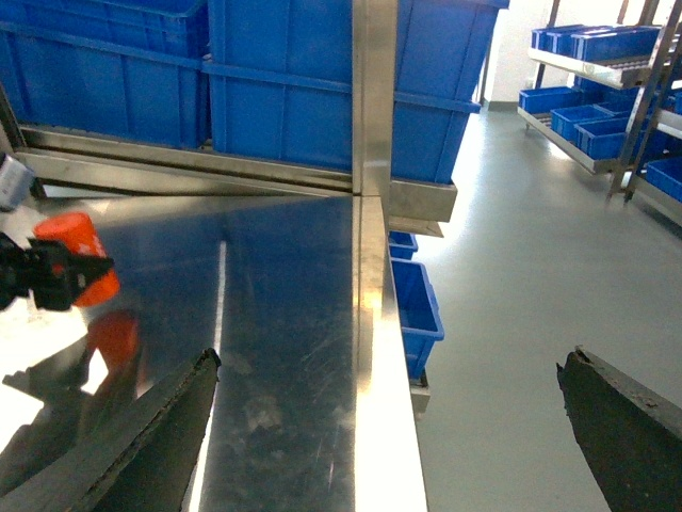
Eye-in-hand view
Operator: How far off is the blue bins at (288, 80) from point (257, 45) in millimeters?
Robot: approximately 72 millimeters
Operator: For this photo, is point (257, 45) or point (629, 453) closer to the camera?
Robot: point (629, 453)
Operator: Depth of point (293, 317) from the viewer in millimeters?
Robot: approximately 454 millimeters
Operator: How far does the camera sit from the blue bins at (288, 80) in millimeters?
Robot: approximately 708 millimeters
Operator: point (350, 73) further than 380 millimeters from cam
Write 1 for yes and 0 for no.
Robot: 1
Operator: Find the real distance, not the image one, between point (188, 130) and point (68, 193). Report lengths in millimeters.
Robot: approximately 247 millimeters
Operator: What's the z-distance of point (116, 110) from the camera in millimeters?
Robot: approximately 800 millimeters
